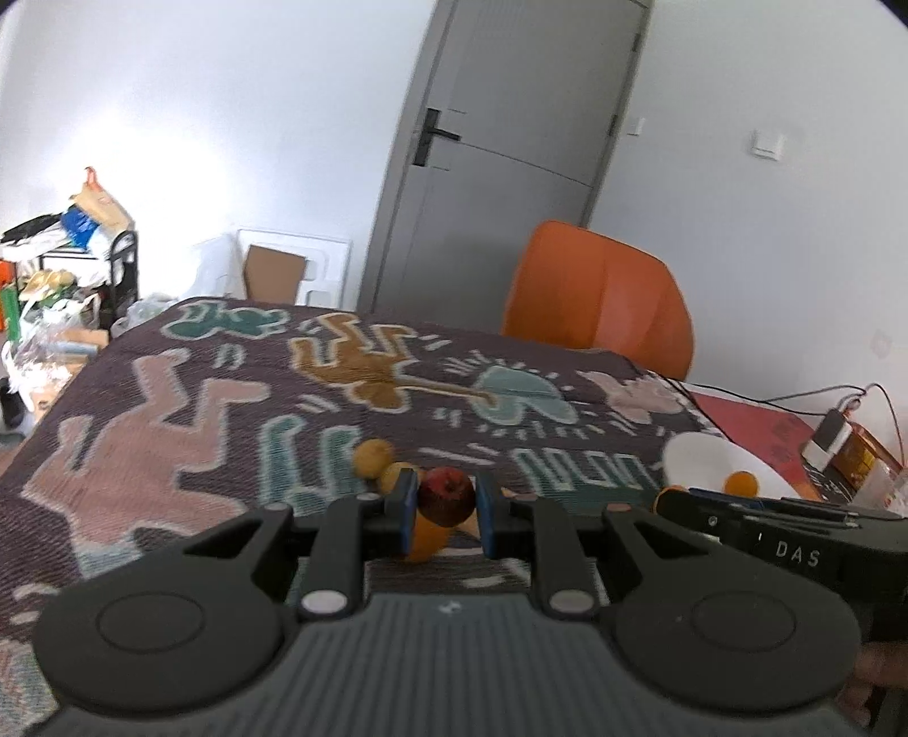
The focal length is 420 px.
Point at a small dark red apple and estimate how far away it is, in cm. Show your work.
Pixel: (446, 497)
Opposite edges: (446, 466), (446, 526)
Size in pixels = 526 - 466 = 60 px
Actual size ~ 1.9 cm
Depth = focal length * actual size / size in pixels = 420 * 1.9 / 60 = 13.3 cm
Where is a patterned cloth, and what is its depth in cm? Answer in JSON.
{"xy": [219, 407], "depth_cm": 28.8}
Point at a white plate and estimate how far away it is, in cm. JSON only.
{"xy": [695, 459], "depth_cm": 36.1}
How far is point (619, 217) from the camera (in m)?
1.524
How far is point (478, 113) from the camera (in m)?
1.416
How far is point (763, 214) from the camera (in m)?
0.864
